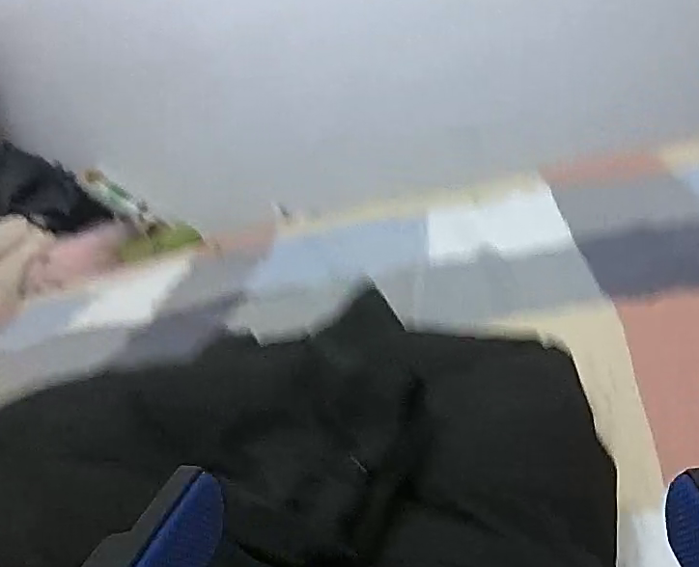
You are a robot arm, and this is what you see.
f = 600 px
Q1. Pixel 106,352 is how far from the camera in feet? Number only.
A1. 2.6

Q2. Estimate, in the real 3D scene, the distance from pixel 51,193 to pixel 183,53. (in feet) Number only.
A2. 2.2

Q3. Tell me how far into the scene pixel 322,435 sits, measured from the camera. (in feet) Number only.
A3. 1.0

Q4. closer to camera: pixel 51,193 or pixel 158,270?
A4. pixel 158,270

